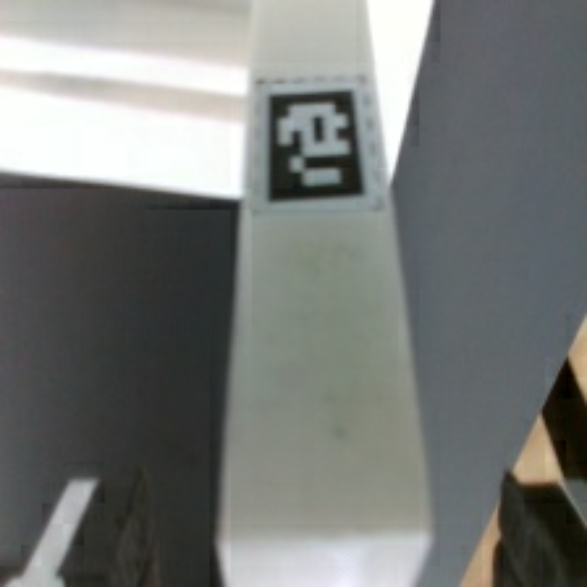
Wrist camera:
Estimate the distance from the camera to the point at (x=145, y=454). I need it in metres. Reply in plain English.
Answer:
About 0.268 m.
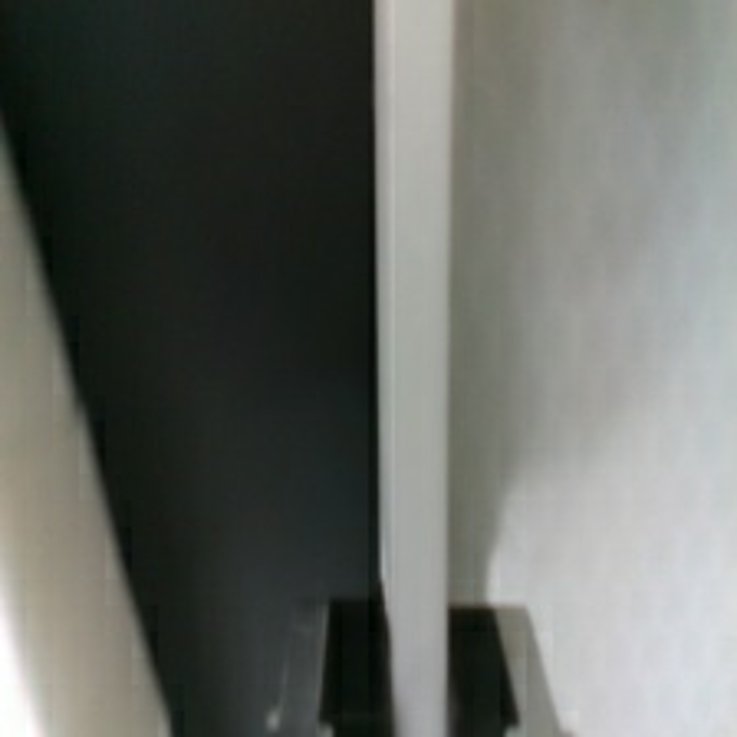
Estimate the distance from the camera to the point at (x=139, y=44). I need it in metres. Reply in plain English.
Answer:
About 0.113 m.
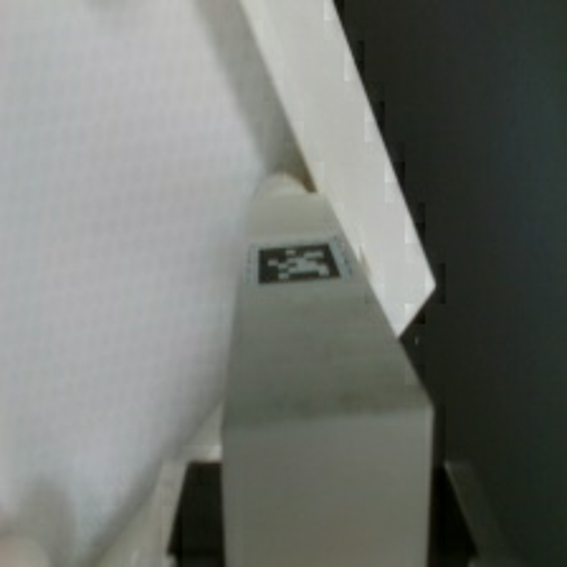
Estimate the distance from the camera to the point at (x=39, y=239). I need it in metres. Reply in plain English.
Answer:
About 0.178 m.
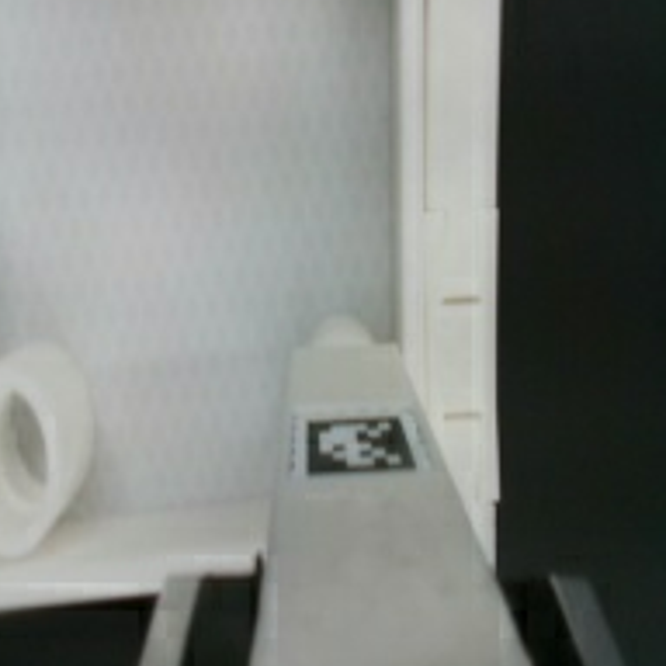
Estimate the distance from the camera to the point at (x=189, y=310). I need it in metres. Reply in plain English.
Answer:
About 0.190 m.
